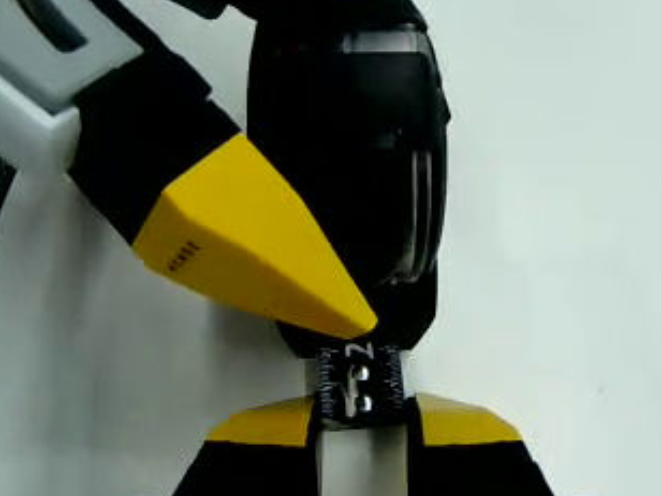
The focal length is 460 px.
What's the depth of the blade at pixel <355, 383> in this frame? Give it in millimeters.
around 122 mm
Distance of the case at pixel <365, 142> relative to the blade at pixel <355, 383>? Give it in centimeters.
around 6.9 cm
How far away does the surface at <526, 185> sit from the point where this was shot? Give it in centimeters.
around 16.4 cm
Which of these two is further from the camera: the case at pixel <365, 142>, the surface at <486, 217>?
the surface at <486, 217>
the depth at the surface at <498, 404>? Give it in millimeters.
around 125 mm
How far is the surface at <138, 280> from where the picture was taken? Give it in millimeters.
around 153 mm
